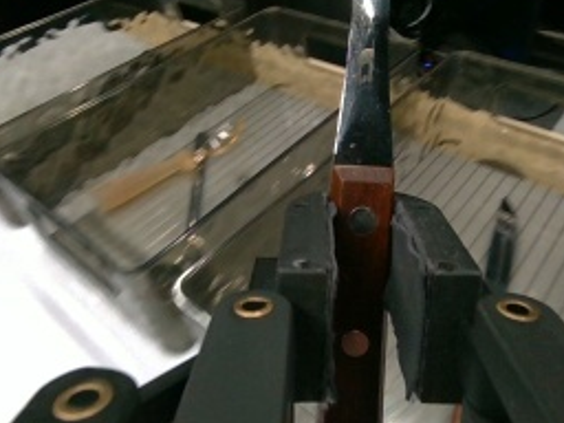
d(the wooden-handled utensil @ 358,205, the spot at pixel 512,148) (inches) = 11.6
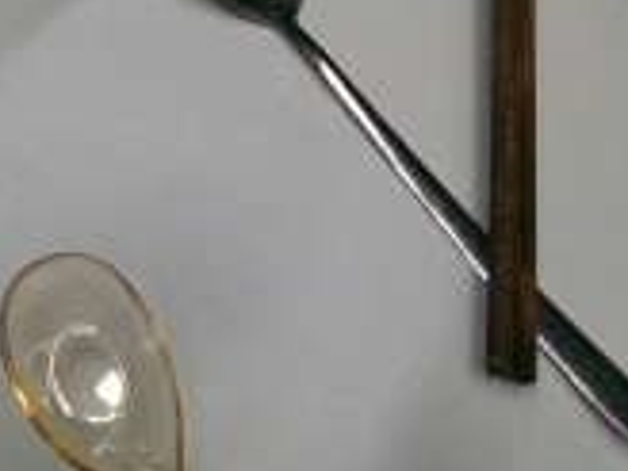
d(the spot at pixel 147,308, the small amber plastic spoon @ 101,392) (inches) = 0.8
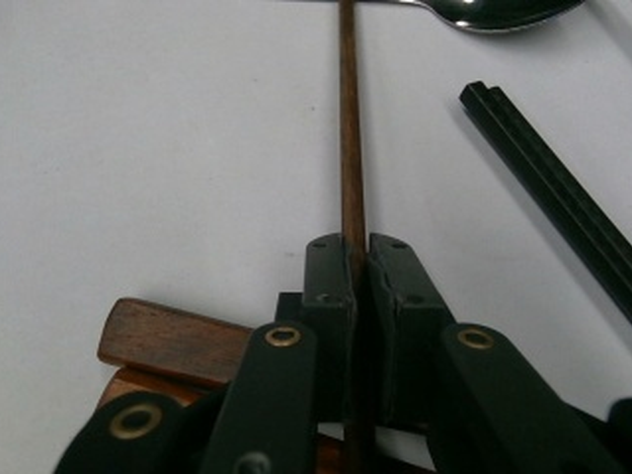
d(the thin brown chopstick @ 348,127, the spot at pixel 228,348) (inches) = 2.8
